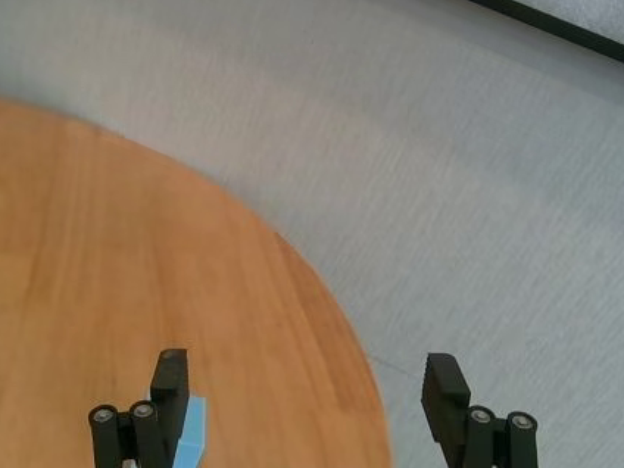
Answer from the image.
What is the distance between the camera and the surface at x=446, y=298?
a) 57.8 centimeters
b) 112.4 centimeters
a
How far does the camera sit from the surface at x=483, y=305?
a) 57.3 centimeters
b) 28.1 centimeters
a
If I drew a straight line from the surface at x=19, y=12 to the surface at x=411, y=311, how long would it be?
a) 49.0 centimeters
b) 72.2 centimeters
a
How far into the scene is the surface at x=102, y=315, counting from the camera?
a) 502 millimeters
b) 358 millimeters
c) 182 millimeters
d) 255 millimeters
b
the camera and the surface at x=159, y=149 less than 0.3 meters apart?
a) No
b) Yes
a
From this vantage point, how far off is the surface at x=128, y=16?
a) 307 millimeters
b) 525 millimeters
b
